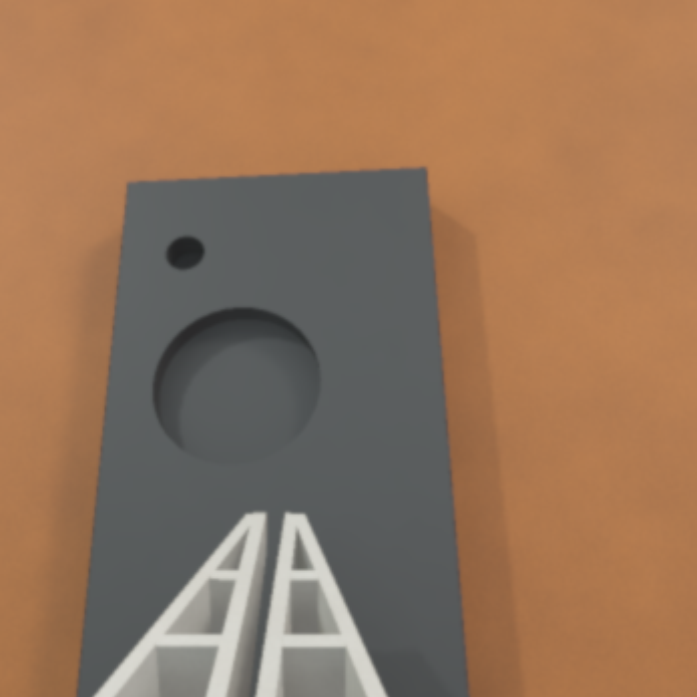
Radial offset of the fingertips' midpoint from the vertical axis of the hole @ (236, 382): 36 mm
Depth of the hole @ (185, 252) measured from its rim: 7 mm
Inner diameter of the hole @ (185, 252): 9 mm
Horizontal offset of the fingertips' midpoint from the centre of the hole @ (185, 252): 70 mm
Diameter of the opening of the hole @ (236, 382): 35 mm
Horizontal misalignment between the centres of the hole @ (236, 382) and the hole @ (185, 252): 34 mm
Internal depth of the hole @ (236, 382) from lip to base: 6 mm
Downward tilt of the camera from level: 66°
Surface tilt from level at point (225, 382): 0°
